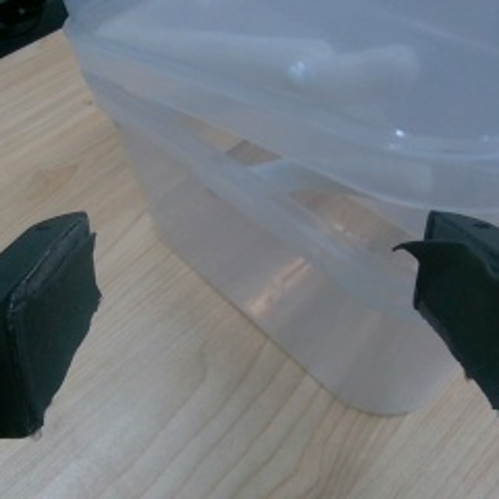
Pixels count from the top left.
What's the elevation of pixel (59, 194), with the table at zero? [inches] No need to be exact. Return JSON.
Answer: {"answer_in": 0}
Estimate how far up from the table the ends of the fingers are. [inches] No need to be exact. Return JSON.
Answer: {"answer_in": 4}
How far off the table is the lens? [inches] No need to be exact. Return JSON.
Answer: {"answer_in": 8}
